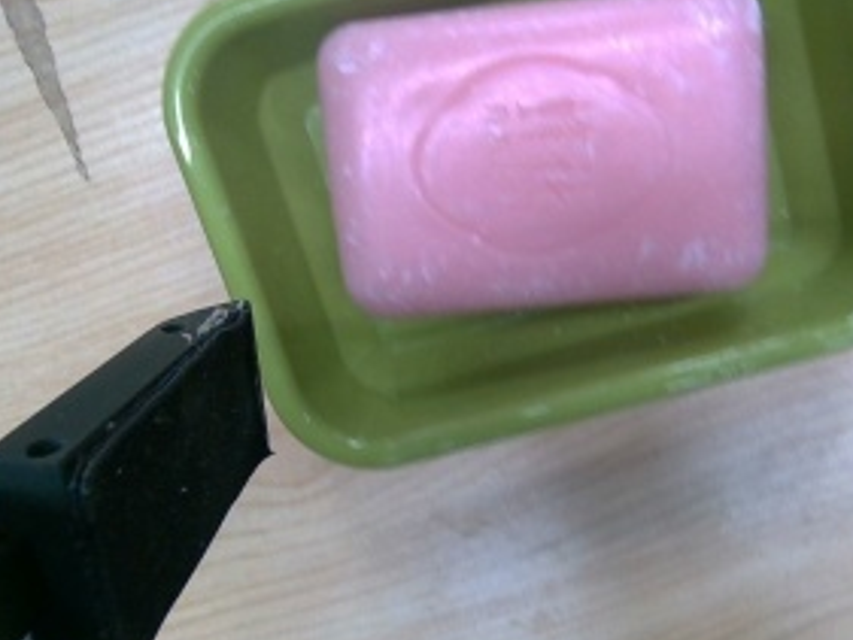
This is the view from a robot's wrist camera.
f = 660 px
Is the width of the pink soap bar above 30 mm?
=> Yep
distance the pink soap bar at pixel [547, 171] and the green soap dish at pixel [396, 392]
I need it in mm. Digits only.
=> 60
Between the green soap dish and the pink soap bar, what's closest to the camera?
=> pink soap bar
